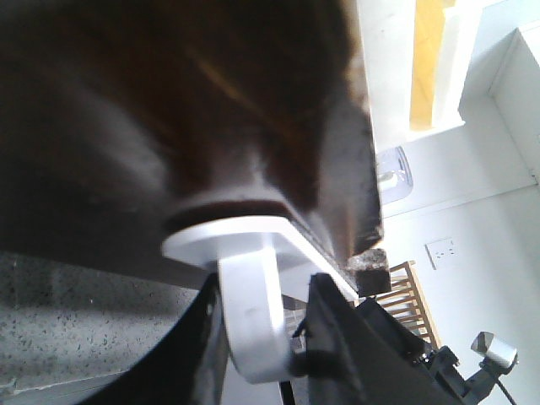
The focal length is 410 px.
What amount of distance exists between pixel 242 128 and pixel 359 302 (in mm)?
442

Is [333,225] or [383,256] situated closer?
[333,225]

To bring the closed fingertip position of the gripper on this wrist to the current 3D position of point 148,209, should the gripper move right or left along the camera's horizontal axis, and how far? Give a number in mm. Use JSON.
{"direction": "left", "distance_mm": 22}

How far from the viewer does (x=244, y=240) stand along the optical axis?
0.086 metres

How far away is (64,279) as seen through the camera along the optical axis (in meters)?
0.261

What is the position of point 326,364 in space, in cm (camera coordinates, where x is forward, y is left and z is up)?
(9.0, -1.2, -3.8)

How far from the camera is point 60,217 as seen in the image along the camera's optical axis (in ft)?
0.244

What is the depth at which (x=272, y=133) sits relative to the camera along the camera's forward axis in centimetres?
6.4

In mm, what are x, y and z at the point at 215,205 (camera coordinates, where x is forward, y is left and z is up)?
(81, 11, -4)

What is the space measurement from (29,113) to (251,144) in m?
0.030

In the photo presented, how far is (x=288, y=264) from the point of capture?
0.117 meters

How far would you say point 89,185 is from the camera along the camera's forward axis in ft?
0.217

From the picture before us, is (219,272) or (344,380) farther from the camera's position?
(219,272)

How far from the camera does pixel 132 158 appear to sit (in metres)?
0.062

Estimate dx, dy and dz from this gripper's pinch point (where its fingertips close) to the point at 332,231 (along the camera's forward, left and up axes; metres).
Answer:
(0.004, -0.018, 0.020)

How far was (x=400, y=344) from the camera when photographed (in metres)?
0.433

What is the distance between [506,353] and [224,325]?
449mm

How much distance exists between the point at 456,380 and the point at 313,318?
411 millimetres

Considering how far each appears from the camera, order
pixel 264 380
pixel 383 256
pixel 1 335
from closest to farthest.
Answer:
pixel 264 380
pixel 383 256
pixel 1 335

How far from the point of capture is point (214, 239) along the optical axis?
0.276 ft

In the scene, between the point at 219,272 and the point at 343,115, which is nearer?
the point at 343,115

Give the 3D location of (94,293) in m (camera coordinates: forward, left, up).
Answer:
(0.283, 0.119, -0.073)

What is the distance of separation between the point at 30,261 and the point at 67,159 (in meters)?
0.215

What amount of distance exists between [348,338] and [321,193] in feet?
0.097

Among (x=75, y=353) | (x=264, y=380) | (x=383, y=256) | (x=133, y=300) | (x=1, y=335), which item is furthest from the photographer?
(x=133, y=300)

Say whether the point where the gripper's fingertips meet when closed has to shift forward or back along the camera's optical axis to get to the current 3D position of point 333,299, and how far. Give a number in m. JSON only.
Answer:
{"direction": "back", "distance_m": 0.020}

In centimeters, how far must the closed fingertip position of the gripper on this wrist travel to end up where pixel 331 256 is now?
4.0
